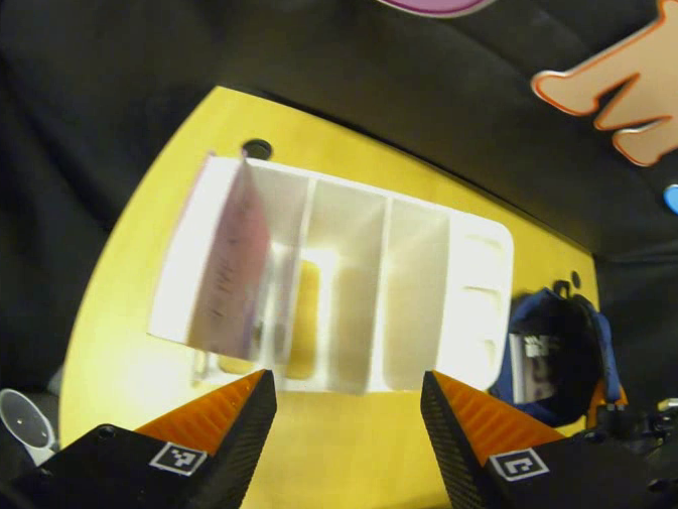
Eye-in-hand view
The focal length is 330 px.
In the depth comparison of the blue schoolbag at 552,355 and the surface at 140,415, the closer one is the surface at 140,415.
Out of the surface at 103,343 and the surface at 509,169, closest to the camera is the surface at 103,343.
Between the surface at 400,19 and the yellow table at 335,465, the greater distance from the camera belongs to the yellow table at 335,465.
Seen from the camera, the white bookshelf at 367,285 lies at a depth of 341 mm.
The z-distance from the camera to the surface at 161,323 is 174 mm.
